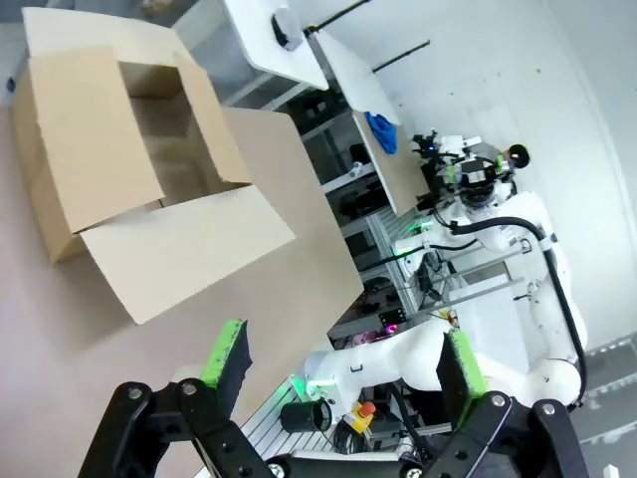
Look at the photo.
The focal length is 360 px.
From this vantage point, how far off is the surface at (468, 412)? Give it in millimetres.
It's about 96mm away.
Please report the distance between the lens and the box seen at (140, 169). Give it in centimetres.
Roughly 39.7cm from the viewpoint.
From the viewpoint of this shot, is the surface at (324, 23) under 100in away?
Yes
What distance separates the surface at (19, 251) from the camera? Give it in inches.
The depth is 13.3in.
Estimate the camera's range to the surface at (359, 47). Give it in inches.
131.2in or so.
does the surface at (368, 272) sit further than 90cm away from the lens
Yes
